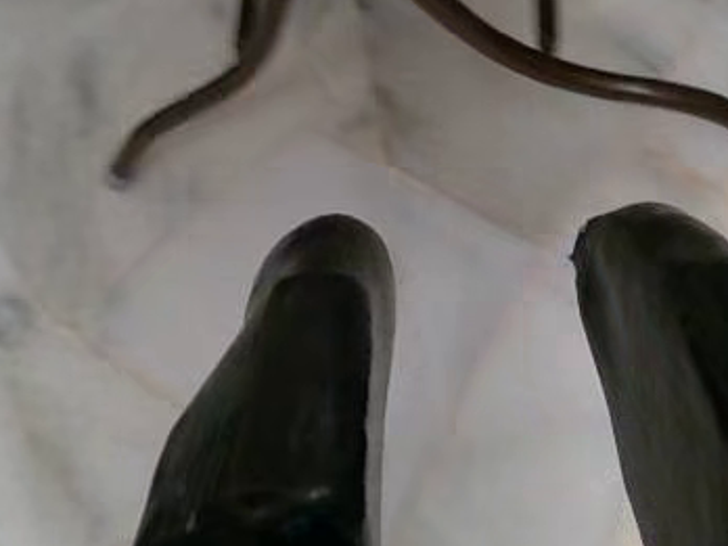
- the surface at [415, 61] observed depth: 85 cm.
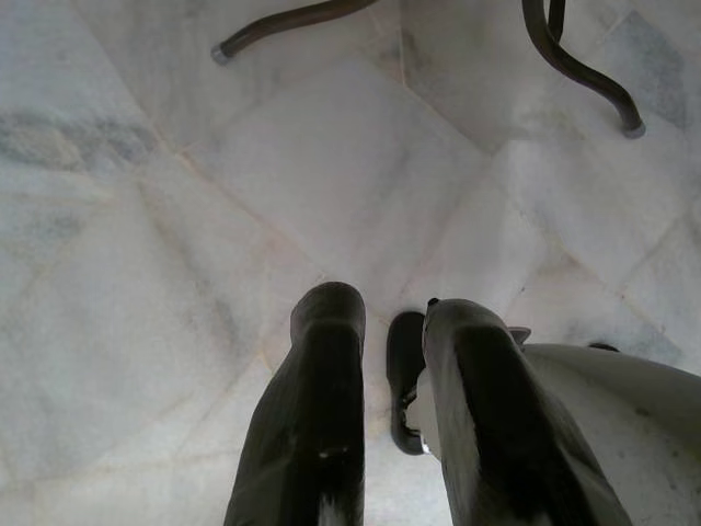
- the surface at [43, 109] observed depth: 66 cm.
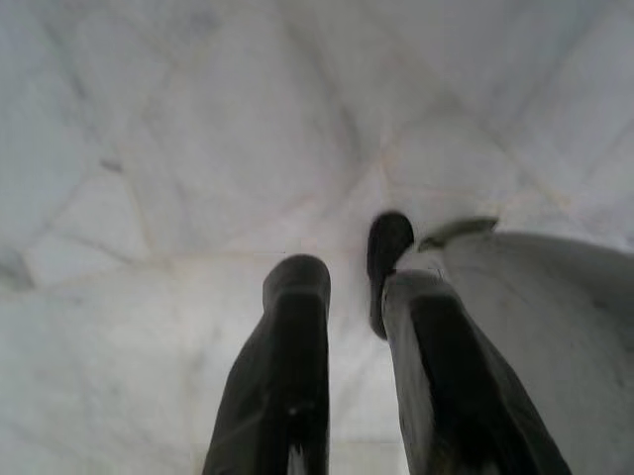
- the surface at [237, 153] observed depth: 63 cm.
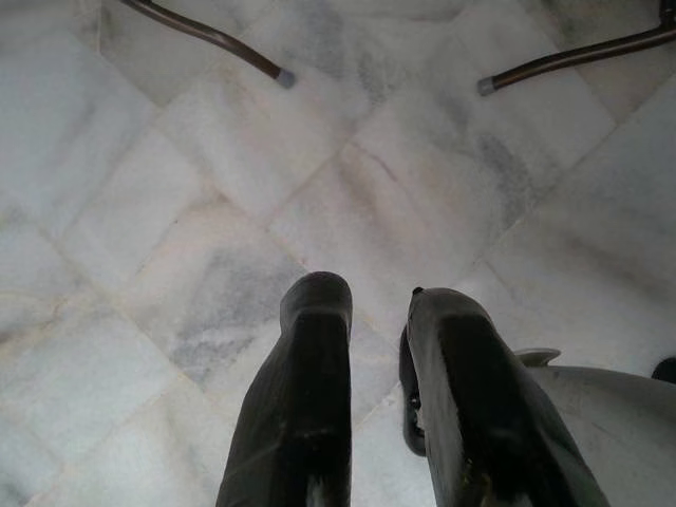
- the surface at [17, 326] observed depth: 71 cm.
